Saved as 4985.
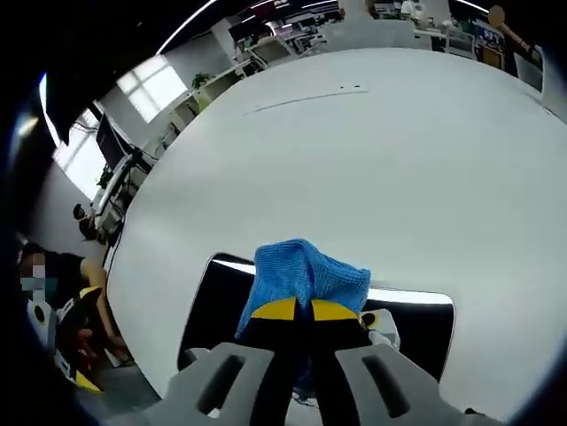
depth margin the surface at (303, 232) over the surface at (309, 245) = 0.06 m.
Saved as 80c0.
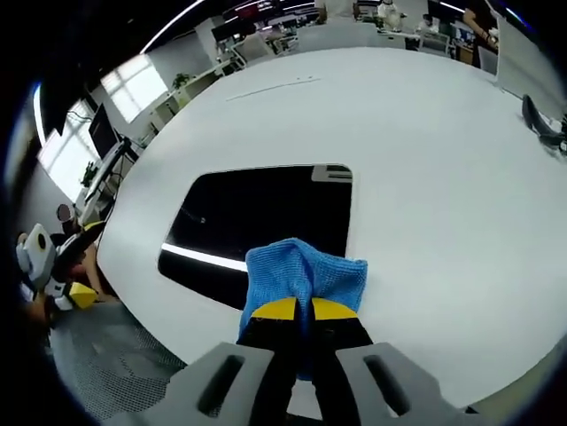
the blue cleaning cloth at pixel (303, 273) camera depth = 0.11 m.
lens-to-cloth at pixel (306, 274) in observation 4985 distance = 0.11 m.
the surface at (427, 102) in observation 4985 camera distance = 0.21 m.
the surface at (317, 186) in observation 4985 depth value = 0.19 m.
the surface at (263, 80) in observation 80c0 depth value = 0.50 m.
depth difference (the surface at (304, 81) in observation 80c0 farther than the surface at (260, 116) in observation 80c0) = 0.07 m.
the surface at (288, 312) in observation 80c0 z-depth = 0.09 m.
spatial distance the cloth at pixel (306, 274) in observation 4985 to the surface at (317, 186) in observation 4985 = 0.11 m.
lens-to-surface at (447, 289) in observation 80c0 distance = 0.10 m.
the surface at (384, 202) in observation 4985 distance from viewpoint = 0.15 m.
